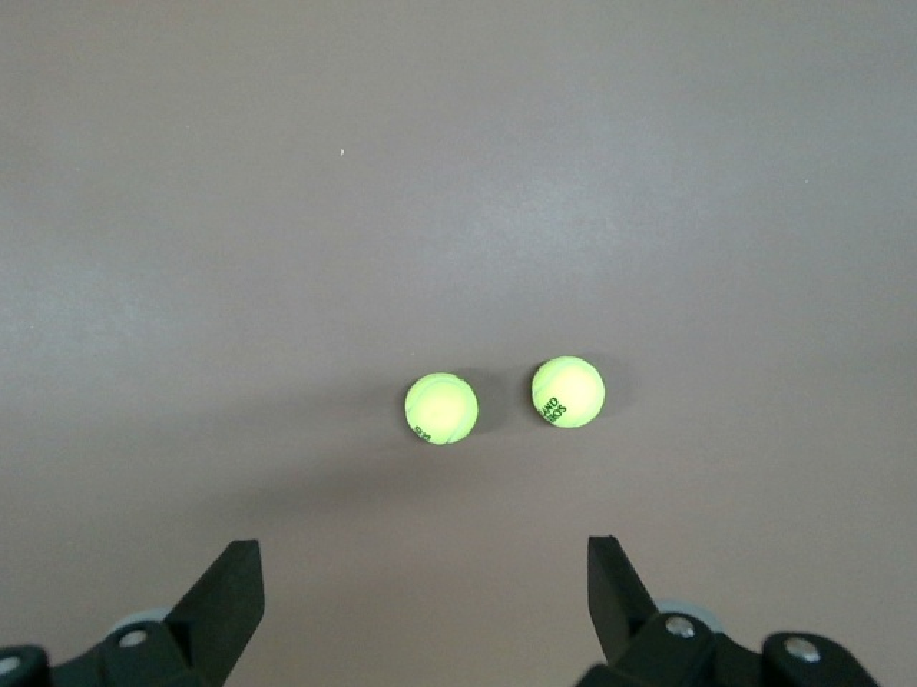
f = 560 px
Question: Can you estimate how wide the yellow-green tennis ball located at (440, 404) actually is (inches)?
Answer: 2.6 inches.

